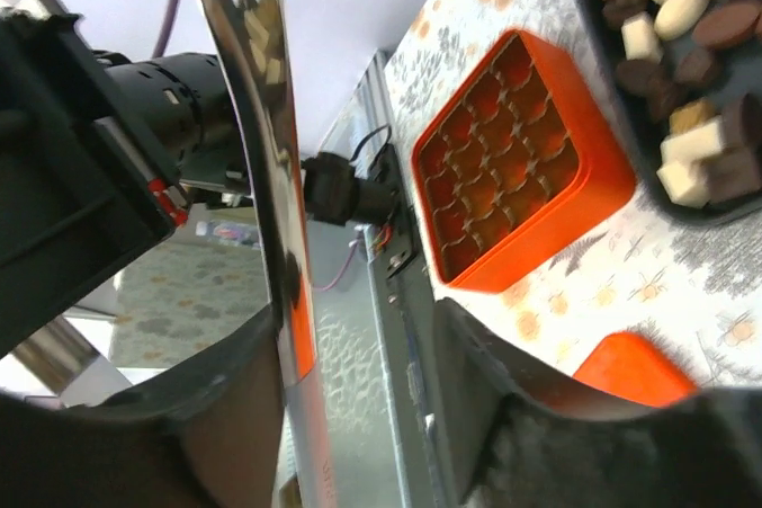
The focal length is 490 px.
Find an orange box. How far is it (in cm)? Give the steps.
Position in the image: (523, 175)
Edges: (427, 215), (593, 99)
Size in pixels = √((593 - 427)² + (215 - 99)²) = 203 px
Physical size ≈ 18.8 cm
Depth = focal length × physical size / size in pixels = 490 × 18.8 / 203 = 45.4 cm
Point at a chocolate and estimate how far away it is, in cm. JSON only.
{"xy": [726, 26], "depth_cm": 30.5}
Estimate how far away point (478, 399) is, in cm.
10.6
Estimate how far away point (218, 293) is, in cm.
245.3
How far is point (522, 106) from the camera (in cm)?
43.3
